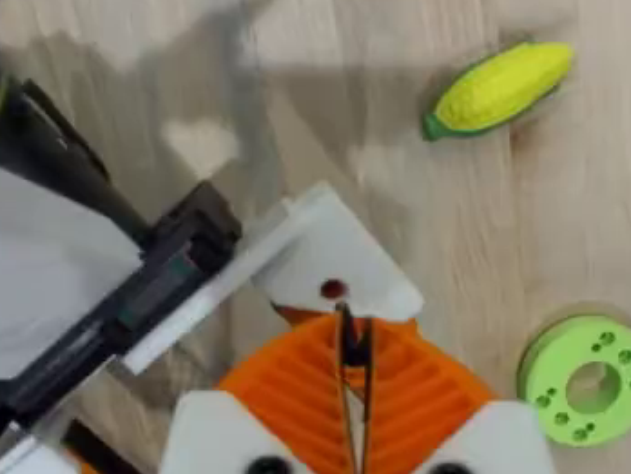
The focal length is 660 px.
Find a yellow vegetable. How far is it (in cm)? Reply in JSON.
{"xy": [519, 75], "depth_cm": 36.0}
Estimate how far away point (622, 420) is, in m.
0.440
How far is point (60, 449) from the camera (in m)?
0.238
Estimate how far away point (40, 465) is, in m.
0.234
